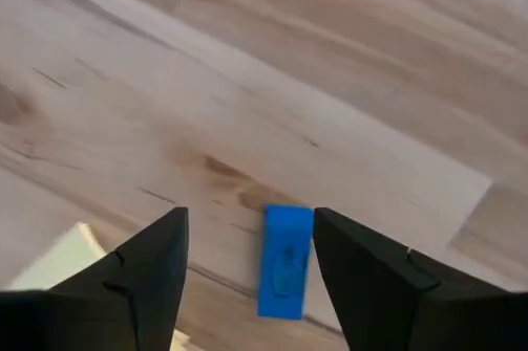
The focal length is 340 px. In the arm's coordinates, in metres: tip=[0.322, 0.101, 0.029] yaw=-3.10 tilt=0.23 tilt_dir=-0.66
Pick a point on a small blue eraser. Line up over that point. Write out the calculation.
Small blue eraser: at (288, 221)
Going straight down, the gripper lands at: (264, 190)
Offset right in the picture ≈ 0.009 m
Offset up in the picture ≈ -0.012 m
Picture right, in the arm's axes = (cos(yaw), sin(yaw)) = (cos(-3.10), sin(-3.10)) = (-0.999, -0.042)
Picture up, in the arm's axes = (-sin(yaw), cos(yaw)) = (0.042, -0.999)
Move = offset right × picture right + offset up × picture up = 0.009 × (-0.999, -0.042) + (-0.012) × (0.042, -0.999) = (-0.009, 0.012) m
Target = tip + move = (0.322, 0.101) + (-0.009, 0.012) = (0.313, 0.113) m
Length of the move = √((-0.009)² + 0.012²) = 0.015 m
Already lined up (within 0.02 m)? 0.015 < 0.02, so yes
